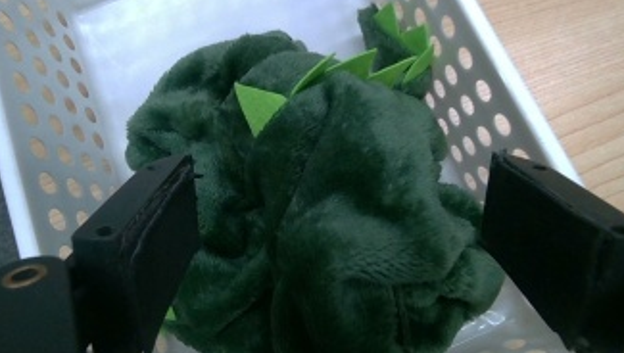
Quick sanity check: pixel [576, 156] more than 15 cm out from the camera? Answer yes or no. yes
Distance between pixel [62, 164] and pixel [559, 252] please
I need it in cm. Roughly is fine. about 17 cm
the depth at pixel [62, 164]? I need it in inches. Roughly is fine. about 6 in
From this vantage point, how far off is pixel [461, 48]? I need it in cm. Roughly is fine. about 16 cm
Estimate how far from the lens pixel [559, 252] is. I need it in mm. about 78 mm
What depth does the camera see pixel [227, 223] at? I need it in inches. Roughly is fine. about 7 in
